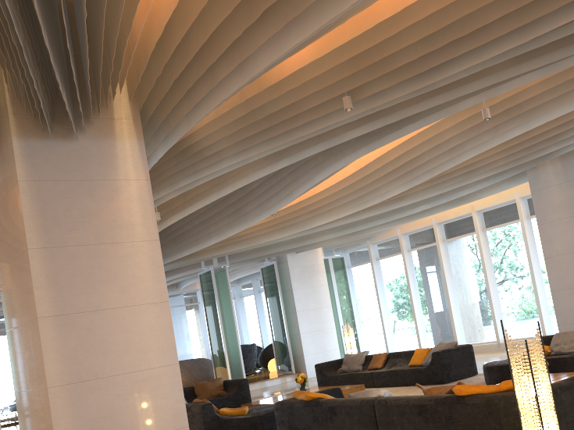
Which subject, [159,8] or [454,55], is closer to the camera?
[159,8]

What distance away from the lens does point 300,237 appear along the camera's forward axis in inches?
699

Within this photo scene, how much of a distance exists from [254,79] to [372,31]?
3.88 feet

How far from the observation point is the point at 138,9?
592cm

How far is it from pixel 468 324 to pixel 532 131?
7.81 metres

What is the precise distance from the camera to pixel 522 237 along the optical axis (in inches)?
630

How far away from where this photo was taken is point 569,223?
39.3 feet

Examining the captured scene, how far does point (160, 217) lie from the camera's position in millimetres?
11453

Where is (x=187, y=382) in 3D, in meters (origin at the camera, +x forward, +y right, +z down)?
(20.20, -2.89, 4.90)

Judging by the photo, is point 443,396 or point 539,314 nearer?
point 443,396

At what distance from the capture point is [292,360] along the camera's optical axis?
1912cm

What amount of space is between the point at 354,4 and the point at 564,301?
29.2 feet

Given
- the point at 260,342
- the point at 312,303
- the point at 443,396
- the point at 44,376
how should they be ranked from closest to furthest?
the point at 443,396
the point at 44,376
the point at 312,303
the point at 260,342

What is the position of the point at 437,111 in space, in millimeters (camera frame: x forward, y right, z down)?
(8067, 1757, -1209)

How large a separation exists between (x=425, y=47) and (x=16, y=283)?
4453 millimetres

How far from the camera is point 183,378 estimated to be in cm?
2017

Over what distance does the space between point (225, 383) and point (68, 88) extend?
916 cm

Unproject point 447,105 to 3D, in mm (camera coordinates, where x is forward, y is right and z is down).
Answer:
(7950, 1849, -1255)

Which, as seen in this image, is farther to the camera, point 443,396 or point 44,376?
point 44,376

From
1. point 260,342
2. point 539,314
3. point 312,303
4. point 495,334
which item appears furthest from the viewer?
point 260,342

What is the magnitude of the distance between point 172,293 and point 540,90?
19.1 metres

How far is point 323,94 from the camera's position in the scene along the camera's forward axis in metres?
7.33

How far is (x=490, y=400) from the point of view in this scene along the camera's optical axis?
17.5ft
